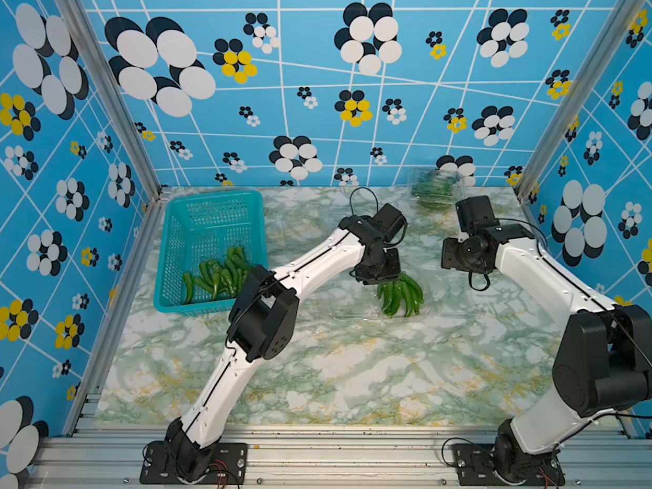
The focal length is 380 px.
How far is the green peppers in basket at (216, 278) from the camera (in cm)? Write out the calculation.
Physical span ≈ 17.2 cm
Opposite edges: (185, 295), (246, 262)
Span in the image = √((246 − 185)² + (295 − 262)²) = 69 px
Depth = focal length × physical span / span in the image = 380 × 17.2 / 69 = 94.7 cm
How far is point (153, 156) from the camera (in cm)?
116.4
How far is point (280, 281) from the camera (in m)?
0.59
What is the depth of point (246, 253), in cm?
107.4
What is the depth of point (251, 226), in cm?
113.1
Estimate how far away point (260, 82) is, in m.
0.99
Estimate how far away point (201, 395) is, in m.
0.64
